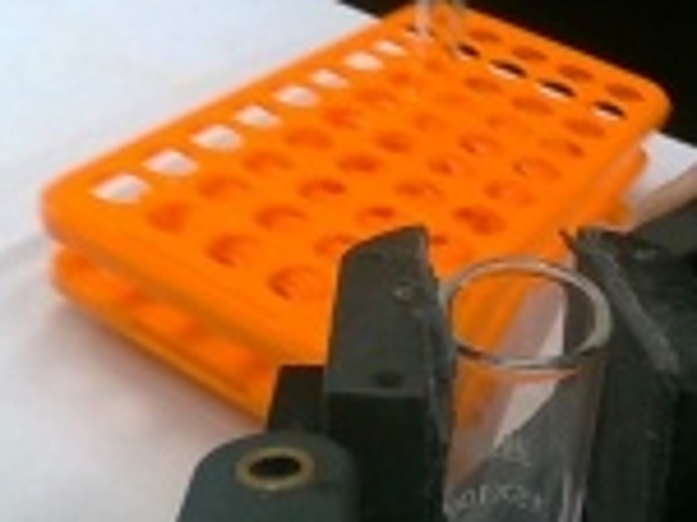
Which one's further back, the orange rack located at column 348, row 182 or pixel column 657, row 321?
The orange rack located at column 348, row 182.
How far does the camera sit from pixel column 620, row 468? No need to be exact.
3 inches.
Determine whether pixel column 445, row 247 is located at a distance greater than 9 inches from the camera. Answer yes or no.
Yes.
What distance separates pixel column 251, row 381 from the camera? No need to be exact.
11 inches.
